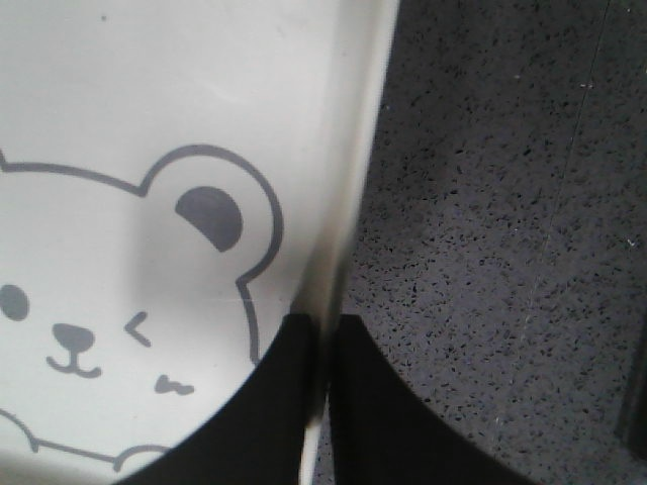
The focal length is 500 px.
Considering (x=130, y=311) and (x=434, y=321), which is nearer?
(x=130, y=311)

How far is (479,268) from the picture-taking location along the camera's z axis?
253mm

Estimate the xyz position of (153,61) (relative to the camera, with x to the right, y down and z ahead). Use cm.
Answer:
(-4.1, -4.0, 12.2)

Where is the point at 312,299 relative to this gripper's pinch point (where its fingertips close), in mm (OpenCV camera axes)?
(-3, -10, 10)

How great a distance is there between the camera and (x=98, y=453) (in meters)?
0.150

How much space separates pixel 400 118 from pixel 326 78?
0.142 metres

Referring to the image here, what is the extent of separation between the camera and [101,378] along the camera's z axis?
144 mm

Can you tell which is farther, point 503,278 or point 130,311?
point 503,278

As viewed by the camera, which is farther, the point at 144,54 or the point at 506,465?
the point at 506,465

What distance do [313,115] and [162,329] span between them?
7.1 cm

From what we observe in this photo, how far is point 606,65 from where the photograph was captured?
24.8 cm

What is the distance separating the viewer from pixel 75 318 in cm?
14.0

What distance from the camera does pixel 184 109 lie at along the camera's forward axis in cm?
12.4

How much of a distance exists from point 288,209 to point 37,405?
97mm

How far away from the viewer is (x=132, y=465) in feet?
0.491

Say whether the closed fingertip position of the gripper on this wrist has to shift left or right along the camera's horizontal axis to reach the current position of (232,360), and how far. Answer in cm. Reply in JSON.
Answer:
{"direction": "left", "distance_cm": 2.5}

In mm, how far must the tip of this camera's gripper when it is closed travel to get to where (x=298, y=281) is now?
19

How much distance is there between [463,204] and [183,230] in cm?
16.3

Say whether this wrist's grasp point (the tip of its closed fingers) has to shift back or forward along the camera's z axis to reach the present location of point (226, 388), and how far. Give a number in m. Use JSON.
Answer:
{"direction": "forward", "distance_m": 0.018}

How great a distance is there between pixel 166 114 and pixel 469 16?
0.187 meters

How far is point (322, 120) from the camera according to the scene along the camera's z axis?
12.3cm

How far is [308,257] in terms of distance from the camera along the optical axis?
0.128 m

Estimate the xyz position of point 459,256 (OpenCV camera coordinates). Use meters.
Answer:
(0.069, 0.016, 0.254)

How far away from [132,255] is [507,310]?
190mm

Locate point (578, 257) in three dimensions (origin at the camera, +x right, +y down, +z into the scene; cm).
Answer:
(12.6, 1.6, 24.9)
